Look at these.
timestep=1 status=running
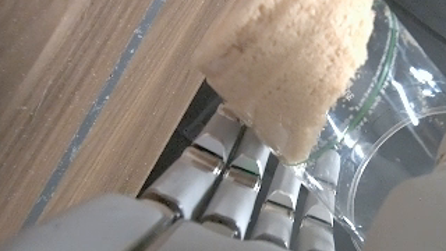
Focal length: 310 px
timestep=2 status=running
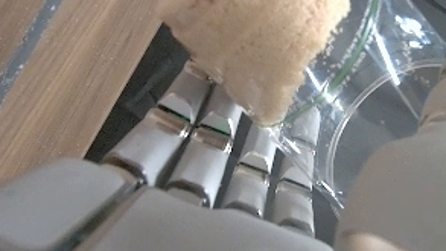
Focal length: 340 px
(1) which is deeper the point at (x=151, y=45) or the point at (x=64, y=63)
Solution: point at (x=151, y=45)
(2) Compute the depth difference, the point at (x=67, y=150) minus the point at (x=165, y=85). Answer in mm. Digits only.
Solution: -111
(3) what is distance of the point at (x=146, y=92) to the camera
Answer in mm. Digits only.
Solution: 566
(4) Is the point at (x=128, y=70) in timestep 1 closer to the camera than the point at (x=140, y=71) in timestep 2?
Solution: Yes
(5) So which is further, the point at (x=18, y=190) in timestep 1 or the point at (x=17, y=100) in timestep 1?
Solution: point at (x=18, y=190) in timestep 1
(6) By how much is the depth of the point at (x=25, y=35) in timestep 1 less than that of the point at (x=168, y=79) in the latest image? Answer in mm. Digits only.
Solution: 343
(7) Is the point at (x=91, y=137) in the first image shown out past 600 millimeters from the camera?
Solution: No
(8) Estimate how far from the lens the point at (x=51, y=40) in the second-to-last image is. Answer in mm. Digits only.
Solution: 241
